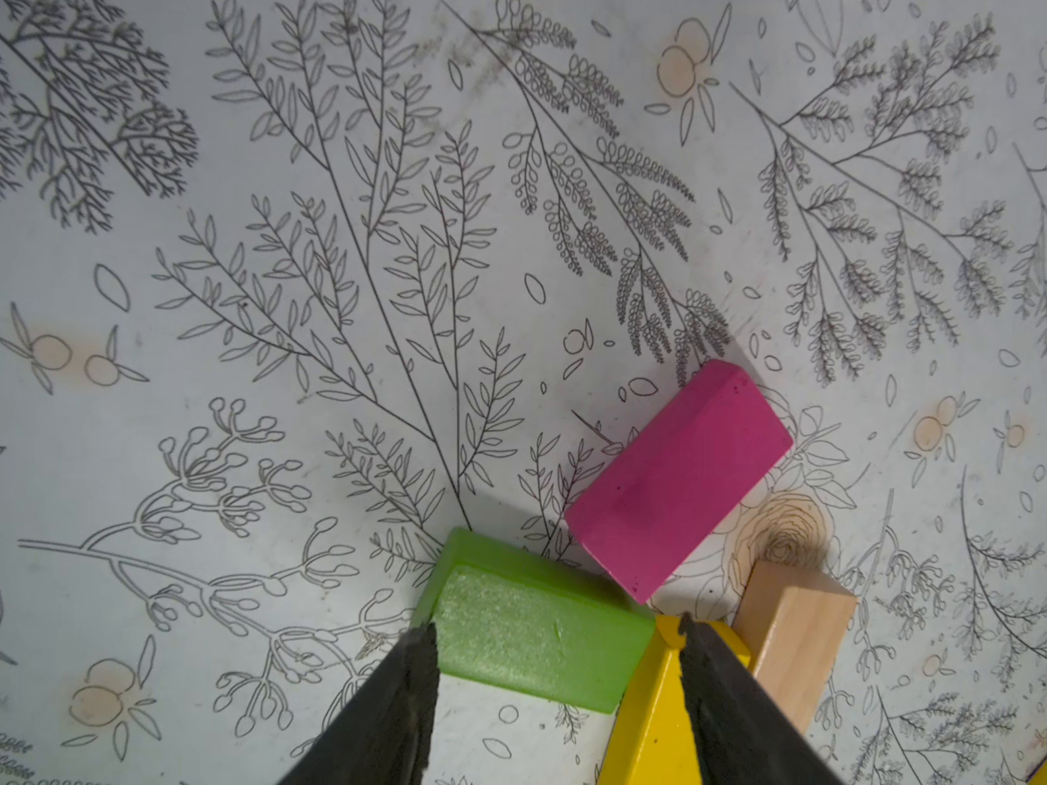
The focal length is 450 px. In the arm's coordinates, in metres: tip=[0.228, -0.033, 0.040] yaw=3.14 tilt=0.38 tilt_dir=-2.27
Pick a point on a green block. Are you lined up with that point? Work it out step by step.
Green block: pixel (528, 638)
Where the gripper would land: (531, 589)
Offset right in the picture ≈ -0.001 m
Offset up in the picture ≈ -0.013 m
Picture right, in the arm's axes = (cos(yaw), sin(yaw)) = (cos(3.14), sin(3.14)) = (-1.000, 0.002)
Picture up, in the arm's axes = (-sin(yaw), cos(yaw)) = (-0.002, -1.000)
Move = offset right × picture right + offset up × picture up = -0.001 × (-1.000, 0.002) + (-0.013) × (-0.002, -1.000) = (0.001, 0.013) m
Goal = tip + move = (0.228, -0.033) + (0.001, 0.013) = (0.229, -0.020) m
Distance to move = √(0.001² + 0.013²) = 0.013 m
Lined up (within 0.02 m)? 0.013 < 0.02, so yes
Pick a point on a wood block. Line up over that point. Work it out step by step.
Wood block: pixel (795, 631)
Where the gripper would land: (531, 589)
Offset right in the picture ≈ 0.084 m
Offset up in the picture ≈ -0.027 m
Picture right, in the arm's axes = (cos(yaw), sin(yaw)) = (cos(3.14), sin(3.14)) = (-1.000, 0.002)
Picture up, in the arm's axes = (-sin(yaw), cos(yaw)) = (-0.002, -1.000)
Move = offset right × picture right + offset up × picture up = 0.084 × (-1.000, 0.002) + (-0.027) × (-0.002, -1.000) = (-0.084, 0.027) m
Goal = tip + move = (0.228, -0.033) + (-0.084, 0.027) = (0.144, -0.006) m
Distance to move = √((-0.084)² + 0.027²) = 0.088 m
Lined up already (within 0.02 m)? 0.088 ≥ 0.02, so no
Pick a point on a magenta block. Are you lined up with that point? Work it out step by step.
Magenta block: pixel (676, 479)
Where the gripper would land: (531, 589)
Offset right in the picture ≈ 0.040 m
Offset up in the picture ≈ 0.024 m
Picture right, in the arm's axes = (cos(yaw), sin(yaw)) = (cos(3.14), sin(3.14)) = (-1.000, 0.002)
Picture up, in the arm's axes = (-sin(yaw), cos(yaw)) = (-0.002, -1.000)
Move = offset right × picture right + offset up × picture up = 0.040 × (-1.000, 0.002) + 0.024 × (-0.002, -1.000) = (-0.040, -0.024) m
Goal = tip + move = (0.228, -0.033) + (-0.040, -0.024) = (0.188, -0.057) m
Distance to move = √((-0.040)² + (-0.024)²) = 0.047 m
Lined up (within 0.02 m)? 0.047 ≥ 0.02, so no
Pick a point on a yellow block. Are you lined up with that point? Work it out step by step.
Yellow block: pixel (647, 714)
Where the gripper would land: (531, 589)
Offset right in the picture ≈ 0.035 m
Offset up in the picture ≈ -0.046 m
Picture right, in the arm's axes = (cos(yaw), sin(yaw)) = (cos(3.14), sin(3.14)) = (-1.000, 0.002)
Picture up, in the arm's axes = (-sin(yaw), cos(yaw)) = (-0.002, -1.000)
Move = offset right × picture right + offset up × picture up = 0.035 × (-1.000, 0.002) + (-0.046) × (-0.002, -1.000) = (-0.035, 0.046) m
Goal = tip + move = (0.228, -0.033) + (-0.035, 0.046) = (0.193, 0.013) m
Distance to move = √((-0.035)² + 0.046²) = 0.058 m
Lined up (within 0.02 m)? 0.058 ≥ 0.02, so no
